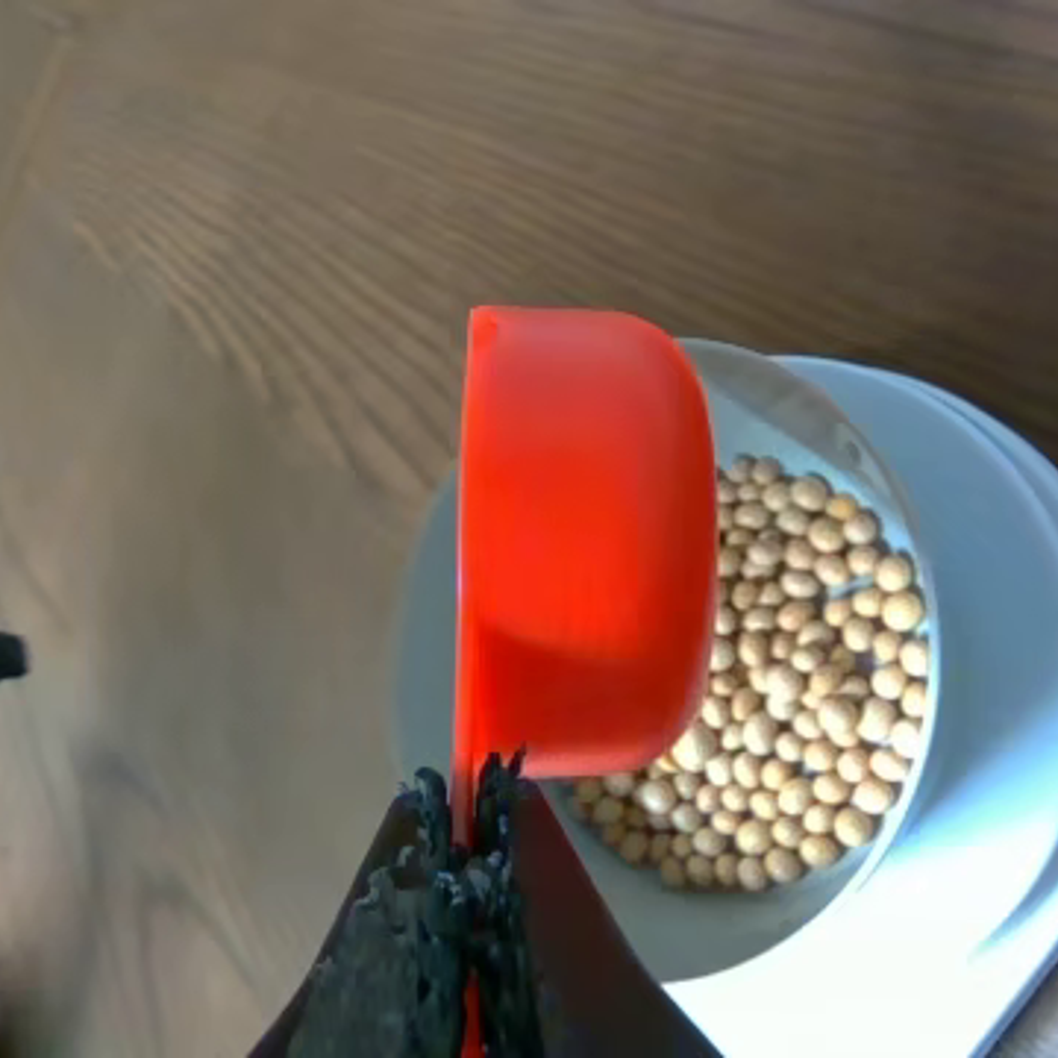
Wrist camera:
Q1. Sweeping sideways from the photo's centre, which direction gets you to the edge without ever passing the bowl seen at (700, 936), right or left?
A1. left

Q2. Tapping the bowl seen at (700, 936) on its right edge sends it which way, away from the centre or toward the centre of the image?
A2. toward the centre

